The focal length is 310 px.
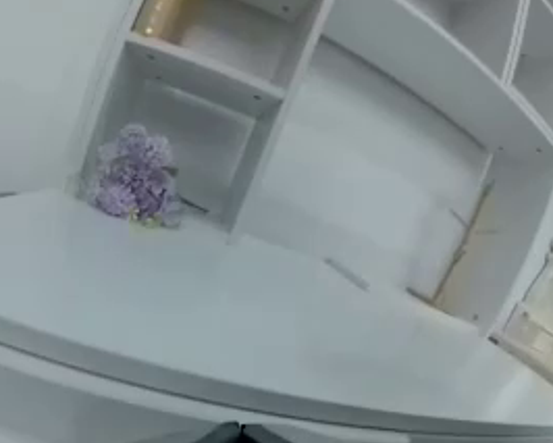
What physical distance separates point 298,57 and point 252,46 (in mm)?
237

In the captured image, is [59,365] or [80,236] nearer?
[59,365]

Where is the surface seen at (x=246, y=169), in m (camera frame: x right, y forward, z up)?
(-0.056, 0.593, 0.099)

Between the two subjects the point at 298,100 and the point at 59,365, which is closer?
the point at 59,365

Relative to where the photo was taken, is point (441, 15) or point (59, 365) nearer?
point (59, 365)

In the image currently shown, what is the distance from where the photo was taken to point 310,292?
1.368 ft

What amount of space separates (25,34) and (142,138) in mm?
538

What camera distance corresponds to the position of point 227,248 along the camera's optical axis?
473 millimetres

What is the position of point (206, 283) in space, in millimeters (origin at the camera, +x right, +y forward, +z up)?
(-64, 281, -57)

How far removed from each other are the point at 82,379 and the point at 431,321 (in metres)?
0.62

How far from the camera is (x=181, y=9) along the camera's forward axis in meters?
0.47

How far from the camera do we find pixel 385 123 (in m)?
0.81

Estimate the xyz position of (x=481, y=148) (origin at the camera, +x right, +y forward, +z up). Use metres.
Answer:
(0.631, 0.909, 0.238)

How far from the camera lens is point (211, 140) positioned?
70.4 centimetres

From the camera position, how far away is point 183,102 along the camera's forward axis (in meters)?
0.67

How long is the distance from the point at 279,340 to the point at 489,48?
824 millimetres

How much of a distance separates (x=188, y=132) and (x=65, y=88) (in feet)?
1.00

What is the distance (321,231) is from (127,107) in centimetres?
53.5

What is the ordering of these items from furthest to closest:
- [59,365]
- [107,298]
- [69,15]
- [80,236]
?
[69,15]
[80,236]
[107,298]
[59,365]

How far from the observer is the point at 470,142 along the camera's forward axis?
2.934ft

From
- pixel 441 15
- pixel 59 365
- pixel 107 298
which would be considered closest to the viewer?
pixel 59 365

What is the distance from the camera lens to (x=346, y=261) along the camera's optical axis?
33.29 inches

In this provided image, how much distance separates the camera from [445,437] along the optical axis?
0.21 metres
